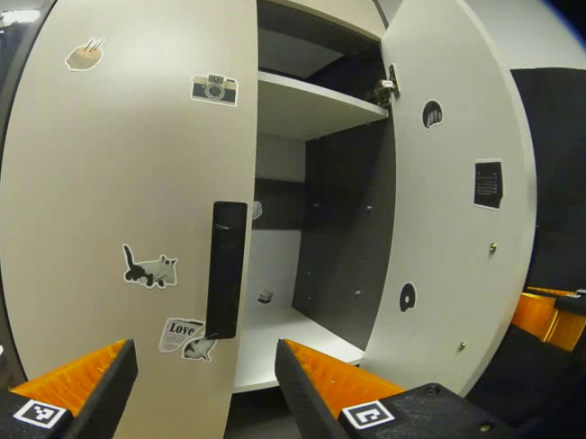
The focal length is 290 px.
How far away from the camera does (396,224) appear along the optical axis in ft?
1.416

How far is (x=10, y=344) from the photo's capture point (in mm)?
157

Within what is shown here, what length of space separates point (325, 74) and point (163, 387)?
691mm

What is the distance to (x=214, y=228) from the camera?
0.229 meters

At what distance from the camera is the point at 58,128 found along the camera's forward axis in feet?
0.584

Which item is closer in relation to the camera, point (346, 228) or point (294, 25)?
point (294, 25)

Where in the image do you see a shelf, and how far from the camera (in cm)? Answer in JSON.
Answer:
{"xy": [303, 105], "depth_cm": 41.4}

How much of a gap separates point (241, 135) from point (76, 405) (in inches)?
10.83

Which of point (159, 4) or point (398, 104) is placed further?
point (398, 104)

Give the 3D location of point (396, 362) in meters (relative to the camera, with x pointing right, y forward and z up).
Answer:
(0.185, 0.392, -0.252)

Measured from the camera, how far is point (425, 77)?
13.87 inches

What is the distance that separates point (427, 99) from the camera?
359mm

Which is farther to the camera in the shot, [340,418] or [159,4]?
[159,4]

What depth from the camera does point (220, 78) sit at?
10.10 inches

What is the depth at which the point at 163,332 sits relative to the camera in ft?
0.818

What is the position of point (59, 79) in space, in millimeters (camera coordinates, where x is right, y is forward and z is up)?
(-203, 171, 154)

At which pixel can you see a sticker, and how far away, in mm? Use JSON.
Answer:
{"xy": [182, 332], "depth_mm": 260}

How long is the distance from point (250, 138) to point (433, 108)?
0.908 feet

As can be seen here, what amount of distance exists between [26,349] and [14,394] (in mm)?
226
